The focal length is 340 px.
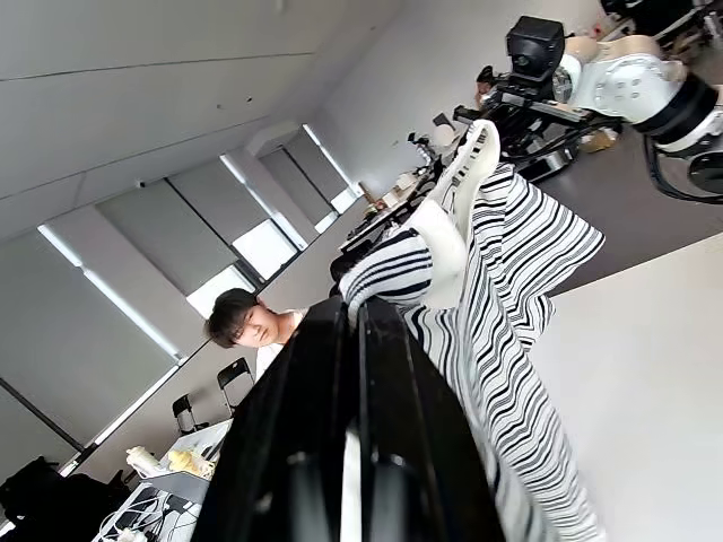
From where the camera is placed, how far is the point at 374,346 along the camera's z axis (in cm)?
7.0

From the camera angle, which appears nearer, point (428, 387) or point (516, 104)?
point (428, 387)

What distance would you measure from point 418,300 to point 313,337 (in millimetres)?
43

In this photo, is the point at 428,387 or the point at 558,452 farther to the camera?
the point at 558,452

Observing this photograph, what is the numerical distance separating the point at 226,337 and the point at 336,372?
1.212 m

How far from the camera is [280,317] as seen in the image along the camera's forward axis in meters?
1.265

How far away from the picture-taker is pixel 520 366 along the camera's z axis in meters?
0.163

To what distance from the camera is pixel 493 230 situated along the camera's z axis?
0.535 ft

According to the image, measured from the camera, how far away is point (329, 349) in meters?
0.069

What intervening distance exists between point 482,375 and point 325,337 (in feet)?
0.360

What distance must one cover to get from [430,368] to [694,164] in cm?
46.2

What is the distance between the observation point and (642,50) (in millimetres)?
305

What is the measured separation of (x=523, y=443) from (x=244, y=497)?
169 mm

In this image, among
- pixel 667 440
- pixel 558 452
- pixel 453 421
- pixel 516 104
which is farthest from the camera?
pixel 667 440

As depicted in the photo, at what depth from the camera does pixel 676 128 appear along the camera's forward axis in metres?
0.325

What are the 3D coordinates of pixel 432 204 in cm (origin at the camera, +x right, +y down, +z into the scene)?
(2.3, -2.9, 11.4)

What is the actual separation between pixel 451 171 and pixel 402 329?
8.5cm

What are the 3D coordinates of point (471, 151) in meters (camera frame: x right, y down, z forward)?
(0.044, -0.057, 0.140)

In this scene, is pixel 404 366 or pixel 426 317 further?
pixel 426 317

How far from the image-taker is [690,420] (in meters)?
0.410

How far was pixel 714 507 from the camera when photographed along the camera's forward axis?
328 millimetres

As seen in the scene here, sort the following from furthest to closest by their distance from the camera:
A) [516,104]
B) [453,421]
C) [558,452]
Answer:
1. [516,104]
2. [558,452]
3. [453,421]

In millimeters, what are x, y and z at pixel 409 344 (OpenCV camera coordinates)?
(9, 11, 70)
